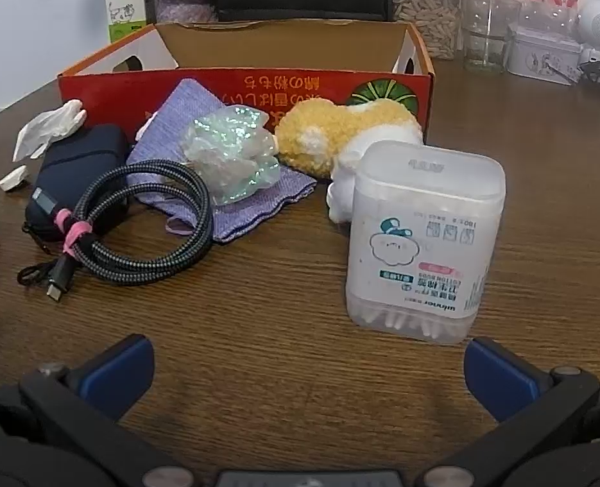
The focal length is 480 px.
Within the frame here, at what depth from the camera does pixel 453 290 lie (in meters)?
0.204

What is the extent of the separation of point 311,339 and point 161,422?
83mm

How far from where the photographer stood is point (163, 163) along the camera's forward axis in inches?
12.05

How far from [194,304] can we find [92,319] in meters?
0.058

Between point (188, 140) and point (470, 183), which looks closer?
point (470, 183)

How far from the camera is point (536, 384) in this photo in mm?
92

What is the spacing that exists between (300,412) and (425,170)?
117 millimetres

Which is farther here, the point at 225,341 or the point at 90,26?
the point at 90,26

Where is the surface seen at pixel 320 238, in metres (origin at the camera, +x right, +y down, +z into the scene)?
(0.013, -0.003, 0.299)

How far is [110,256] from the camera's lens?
0.840ft

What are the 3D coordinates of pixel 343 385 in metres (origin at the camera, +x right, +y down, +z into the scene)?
(0.019, 0.064, 0.209)

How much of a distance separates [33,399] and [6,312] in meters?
0.211

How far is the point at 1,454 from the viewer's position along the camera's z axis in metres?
0.054

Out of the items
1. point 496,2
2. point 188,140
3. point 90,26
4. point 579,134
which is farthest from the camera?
point 90,26

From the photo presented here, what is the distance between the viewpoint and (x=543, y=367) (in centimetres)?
20.9

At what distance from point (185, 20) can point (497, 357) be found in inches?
29.49

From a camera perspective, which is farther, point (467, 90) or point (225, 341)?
point (467, 90)

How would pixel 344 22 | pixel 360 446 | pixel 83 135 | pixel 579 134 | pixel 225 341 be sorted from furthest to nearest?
pixel 344 22
pixel 579 134
pixel 83 135
pixel 225 341
pixel 360 446

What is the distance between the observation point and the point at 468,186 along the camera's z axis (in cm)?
18.6

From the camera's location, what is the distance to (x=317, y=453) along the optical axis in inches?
7.11

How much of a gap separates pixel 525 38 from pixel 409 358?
565mm

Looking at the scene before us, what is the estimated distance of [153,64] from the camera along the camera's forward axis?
0.538 meters

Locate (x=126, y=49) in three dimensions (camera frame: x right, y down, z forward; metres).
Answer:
(-0.201, -0.221, 0.493)
